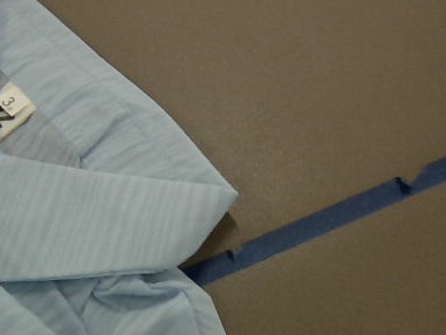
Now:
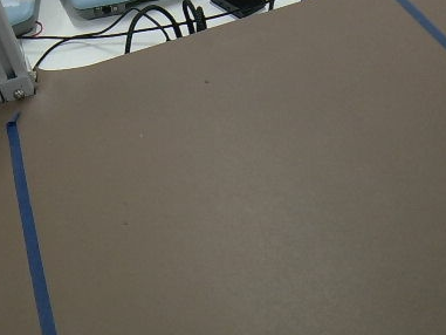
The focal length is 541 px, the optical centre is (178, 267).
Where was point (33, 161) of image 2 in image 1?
out of view
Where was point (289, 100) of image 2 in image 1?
out of view
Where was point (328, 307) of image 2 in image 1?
[425, 39]
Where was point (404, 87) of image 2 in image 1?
out of view
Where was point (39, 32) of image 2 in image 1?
out of view
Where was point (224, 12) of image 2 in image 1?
out of view
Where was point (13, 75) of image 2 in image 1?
out of view
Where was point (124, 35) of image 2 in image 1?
out of view
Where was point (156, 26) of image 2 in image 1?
out of view
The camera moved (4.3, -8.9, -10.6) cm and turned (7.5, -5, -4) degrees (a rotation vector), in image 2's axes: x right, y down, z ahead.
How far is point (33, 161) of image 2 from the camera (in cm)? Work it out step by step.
Match in image 1: out of view, so can't triangulate
Depth by eye ≈ 47.2 cm
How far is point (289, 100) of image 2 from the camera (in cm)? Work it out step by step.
Match in image 1: out of view, so can't triangulate
Depth by eye ≈ 47.4 cm
